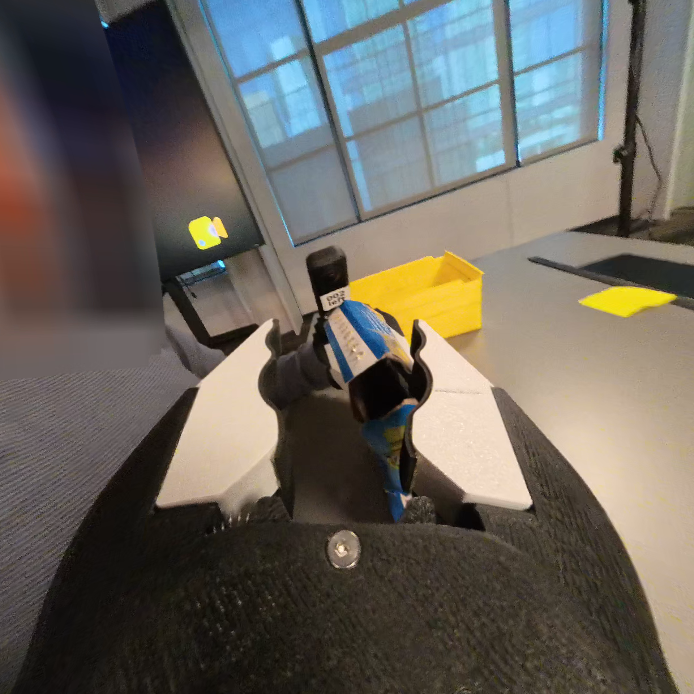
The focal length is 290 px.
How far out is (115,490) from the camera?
6.3cm

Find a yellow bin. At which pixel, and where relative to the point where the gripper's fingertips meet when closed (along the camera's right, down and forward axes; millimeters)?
(424, 296), offset (126, -68, 320)

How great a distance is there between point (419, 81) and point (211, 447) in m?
3.396

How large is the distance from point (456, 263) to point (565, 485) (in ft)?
1.907

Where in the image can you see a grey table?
(563, 394)

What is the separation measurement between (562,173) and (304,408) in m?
3.487

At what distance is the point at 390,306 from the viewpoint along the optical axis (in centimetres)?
48.3

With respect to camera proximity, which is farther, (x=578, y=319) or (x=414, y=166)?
(x=414, y=166)

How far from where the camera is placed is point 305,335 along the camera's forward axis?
2841 mm

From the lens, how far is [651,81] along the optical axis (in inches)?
89.76

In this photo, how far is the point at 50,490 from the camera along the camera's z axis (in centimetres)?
20.2

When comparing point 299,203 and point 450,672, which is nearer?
point 450,672

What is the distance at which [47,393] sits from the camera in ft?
0.758

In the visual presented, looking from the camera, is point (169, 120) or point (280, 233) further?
point (280, 233)

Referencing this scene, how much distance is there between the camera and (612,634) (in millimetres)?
44

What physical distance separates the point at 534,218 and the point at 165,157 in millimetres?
3092

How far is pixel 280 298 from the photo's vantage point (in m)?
2.717

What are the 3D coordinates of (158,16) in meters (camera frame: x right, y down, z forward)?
(-0.743, -1.307, 1.150)

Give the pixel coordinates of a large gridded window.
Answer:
(394, 112)

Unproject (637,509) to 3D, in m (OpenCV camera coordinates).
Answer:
(0.214, 0.120, 0.215)
